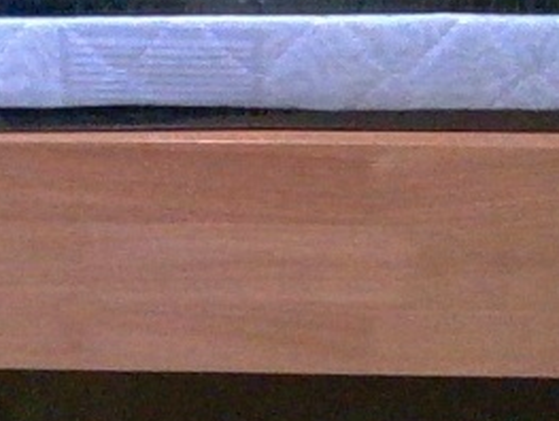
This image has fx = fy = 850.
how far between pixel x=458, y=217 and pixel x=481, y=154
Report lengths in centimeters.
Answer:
4.1cm
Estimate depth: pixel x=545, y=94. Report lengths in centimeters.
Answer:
50.0cm
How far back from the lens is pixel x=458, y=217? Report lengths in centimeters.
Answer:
49.8cm
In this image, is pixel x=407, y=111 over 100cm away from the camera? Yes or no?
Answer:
No
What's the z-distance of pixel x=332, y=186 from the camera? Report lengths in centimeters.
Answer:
48.7cm
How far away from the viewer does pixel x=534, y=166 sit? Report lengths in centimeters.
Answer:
48.5cm
